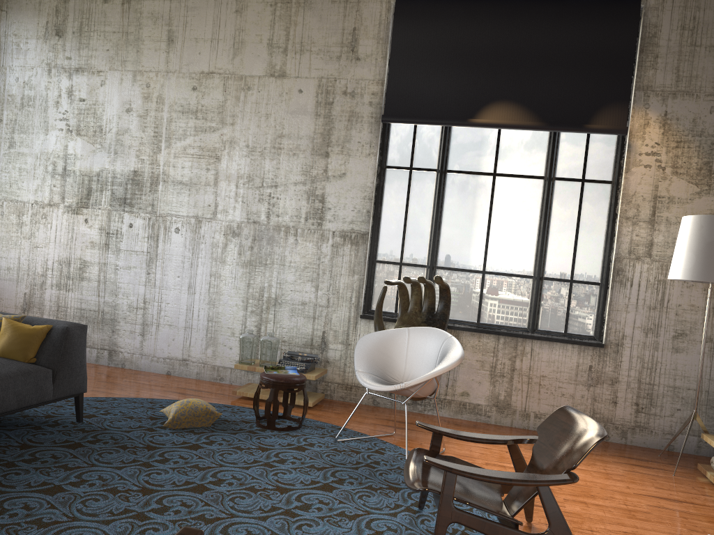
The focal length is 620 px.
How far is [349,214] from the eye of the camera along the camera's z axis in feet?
22.1

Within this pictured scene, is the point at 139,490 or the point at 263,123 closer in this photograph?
the point at 139,490

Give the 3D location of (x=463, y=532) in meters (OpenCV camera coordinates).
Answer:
(0.63, 1.46, 3.67)

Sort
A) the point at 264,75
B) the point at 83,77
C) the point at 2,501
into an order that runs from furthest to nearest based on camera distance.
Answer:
the point at 83,77 → the point at 264,75 → the point at 2,501

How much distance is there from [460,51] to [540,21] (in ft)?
2.74

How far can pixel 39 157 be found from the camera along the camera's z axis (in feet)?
24.8

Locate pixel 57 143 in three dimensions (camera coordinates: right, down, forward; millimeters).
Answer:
(-3638, -1746, 7507)

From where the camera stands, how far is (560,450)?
138 inches

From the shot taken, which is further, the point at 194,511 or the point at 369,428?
the point at 369,428

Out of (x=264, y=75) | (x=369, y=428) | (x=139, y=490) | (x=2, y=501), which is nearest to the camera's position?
(x=2, y=501)

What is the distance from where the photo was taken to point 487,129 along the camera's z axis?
6524mm

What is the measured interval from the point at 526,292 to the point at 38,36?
21.5 feet

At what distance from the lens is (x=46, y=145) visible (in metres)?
7.54

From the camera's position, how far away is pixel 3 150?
7666mm

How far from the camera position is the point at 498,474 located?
3139 mm

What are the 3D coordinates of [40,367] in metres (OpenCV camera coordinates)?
(-2.35, 0.60, 4.60)

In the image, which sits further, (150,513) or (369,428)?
(369,428)

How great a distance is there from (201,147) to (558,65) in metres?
3.97

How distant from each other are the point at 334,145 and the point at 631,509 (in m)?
4.51

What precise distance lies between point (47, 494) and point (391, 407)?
3772mm

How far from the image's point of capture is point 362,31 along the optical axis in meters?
6.68

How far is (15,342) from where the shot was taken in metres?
4.58

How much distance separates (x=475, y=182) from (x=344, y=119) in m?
1.58
